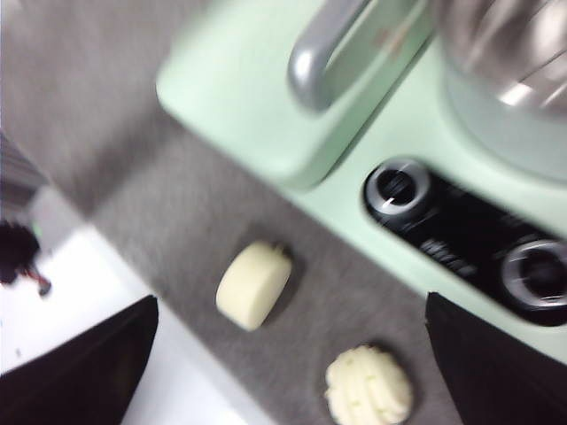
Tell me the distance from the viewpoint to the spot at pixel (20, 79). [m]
0.582 m.
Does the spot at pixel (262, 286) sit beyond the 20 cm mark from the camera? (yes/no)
Yes.
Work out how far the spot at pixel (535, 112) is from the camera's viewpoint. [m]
0.173 m.
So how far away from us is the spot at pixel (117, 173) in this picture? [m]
0.445 m.
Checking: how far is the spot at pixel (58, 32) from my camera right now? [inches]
23.1 in.
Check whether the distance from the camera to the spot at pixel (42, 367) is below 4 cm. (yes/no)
No.
